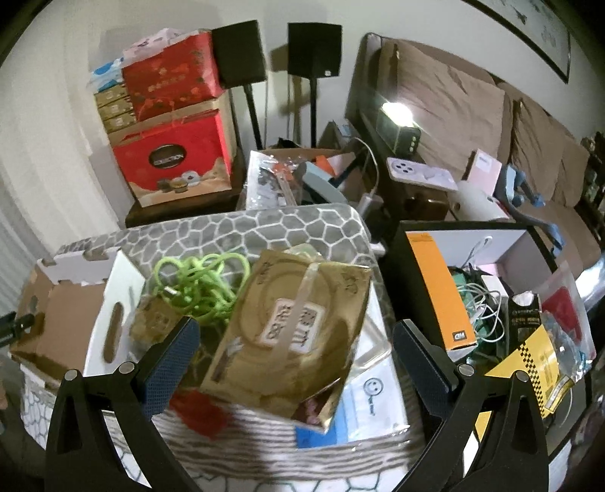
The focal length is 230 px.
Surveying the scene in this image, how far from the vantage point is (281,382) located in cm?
13.0

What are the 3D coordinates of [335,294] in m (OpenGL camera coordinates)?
(0.028, -0.031, -0.164)

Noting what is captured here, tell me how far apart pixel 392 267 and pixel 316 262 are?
117 mm

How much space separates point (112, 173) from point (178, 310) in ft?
2.223

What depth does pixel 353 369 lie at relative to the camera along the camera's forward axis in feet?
0.623

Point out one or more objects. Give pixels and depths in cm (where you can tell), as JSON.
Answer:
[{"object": "brown sofa", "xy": [473, 114], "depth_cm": 53.1}, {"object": "green cable", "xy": [200, 284]}, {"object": "gold pouch", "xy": [291, 333], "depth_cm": 14.7}]

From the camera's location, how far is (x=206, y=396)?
0.163 m

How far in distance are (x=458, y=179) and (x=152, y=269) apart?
931mm

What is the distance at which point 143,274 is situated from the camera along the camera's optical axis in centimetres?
26.0

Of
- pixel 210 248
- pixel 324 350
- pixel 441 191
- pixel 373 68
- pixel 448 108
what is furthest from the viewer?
pixel 373 68

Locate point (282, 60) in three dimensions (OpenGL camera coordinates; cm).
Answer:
(-6.0, 78.6, -72.0)

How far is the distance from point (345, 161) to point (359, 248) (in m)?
0.513

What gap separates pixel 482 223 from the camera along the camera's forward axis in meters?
0.242

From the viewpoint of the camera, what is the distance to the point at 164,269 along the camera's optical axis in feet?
0.873

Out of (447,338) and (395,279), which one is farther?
(395,279)

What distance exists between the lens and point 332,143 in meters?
1.006

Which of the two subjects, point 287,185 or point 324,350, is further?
point 287,185

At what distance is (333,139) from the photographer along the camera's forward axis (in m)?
0.965
